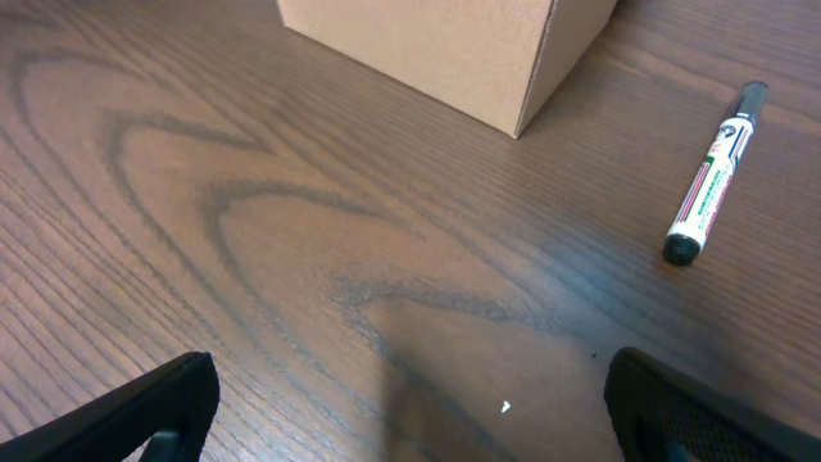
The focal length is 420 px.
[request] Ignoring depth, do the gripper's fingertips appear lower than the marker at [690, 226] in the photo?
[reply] Yes.
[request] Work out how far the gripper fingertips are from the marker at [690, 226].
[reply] Around 16.9 cm to the marker at [690, 226].
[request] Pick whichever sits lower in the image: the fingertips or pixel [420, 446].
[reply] Pixel [420, 446] is lower in the image.
